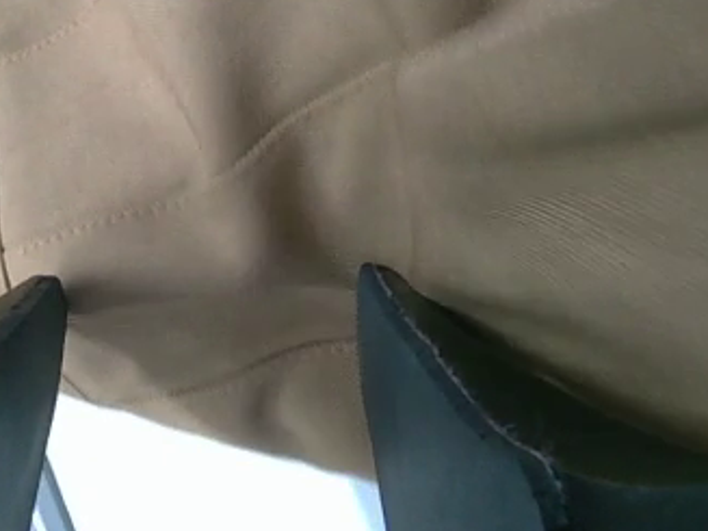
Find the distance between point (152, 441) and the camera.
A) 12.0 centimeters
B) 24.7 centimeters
B
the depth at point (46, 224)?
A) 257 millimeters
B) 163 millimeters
B
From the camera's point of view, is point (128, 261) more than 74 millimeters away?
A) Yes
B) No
A
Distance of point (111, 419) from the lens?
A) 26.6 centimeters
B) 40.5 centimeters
A
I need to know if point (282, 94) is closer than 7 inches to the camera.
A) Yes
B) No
A
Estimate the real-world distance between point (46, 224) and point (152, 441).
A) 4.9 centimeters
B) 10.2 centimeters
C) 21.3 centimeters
B
